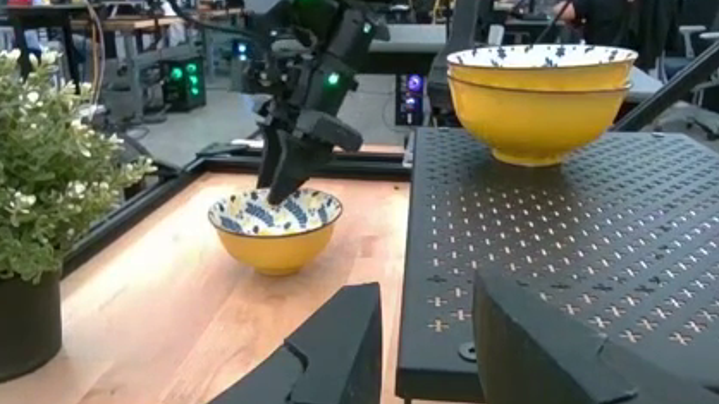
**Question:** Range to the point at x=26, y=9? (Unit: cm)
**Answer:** It's roughly 311.4 cm from the lens.

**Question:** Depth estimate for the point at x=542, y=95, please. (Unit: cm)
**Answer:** About 35.4 cm from the camera.

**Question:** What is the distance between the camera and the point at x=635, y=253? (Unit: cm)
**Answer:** 25.2 cm or so.

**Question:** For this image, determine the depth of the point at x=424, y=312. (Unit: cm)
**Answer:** 20.8 cm.

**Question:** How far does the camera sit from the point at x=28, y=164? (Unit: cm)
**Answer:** Roughly 30.9 cm.

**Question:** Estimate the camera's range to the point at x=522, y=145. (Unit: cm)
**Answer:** Around 37.3 cm.

